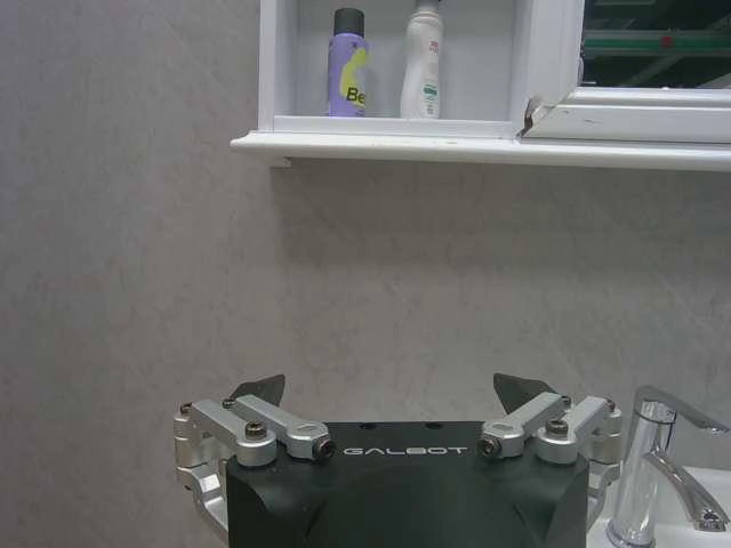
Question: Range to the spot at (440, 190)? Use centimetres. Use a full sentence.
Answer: Along the camera's viewing axis, the spot at (440, 190) is 57.5 centimetres out.

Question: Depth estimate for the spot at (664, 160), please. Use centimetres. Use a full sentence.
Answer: Along the camera's viewing axis, the spot at (664, 160) is 44.6 centimetres out.

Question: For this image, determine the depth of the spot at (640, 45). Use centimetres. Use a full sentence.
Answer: In this image, the depth of the spot at (640, 45) is roughly 49.6 centimetres.

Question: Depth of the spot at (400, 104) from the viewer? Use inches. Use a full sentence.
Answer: The distance between the lens and the spot at (400, 104) is 20.5 inches.

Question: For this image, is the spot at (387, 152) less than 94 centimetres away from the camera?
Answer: Yes.

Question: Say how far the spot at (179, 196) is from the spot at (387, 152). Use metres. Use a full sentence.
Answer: The vector from the spot at (179, 196) to the spot at (387, 152) has a length of 0.307 metres.

